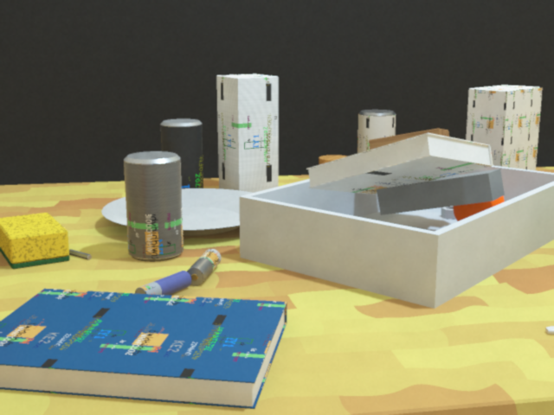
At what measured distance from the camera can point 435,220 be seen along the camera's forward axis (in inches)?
41.19

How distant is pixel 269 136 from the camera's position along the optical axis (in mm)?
1173

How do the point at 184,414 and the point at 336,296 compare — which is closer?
the point at 184,414

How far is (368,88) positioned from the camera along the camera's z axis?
4.855ft

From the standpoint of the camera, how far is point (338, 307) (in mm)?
732

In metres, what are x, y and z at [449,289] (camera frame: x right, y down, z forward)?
(0.174, 0.082, 0.748)

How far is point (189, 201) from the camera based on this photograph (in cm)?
113.8

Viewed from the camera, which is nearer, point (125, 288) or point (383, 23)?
point (125, 288)

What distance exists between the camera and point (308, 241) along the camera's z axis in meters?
0.817

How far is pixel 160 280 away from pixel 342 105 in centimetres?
81.4

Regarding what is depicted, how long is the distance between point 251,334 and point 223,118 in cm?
62.2

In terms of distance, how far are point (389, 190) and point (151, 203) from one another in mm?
301

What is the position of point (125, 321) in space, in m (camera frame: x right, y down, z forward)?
(-0.131, 0.098, 0.643)

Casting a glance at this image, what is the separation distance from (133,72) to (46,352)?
900 mm

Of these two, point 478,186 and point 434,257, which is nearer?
point 434,257

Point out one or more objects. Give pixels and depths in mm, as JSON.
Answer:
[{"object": "box", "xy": [248, 132], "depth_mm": 1152}, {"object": "sponge", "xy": [33, 240], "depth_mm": 852}]

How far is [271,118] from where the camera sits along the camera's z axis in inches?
45.99

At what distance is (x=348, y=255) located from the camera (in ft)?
2.576
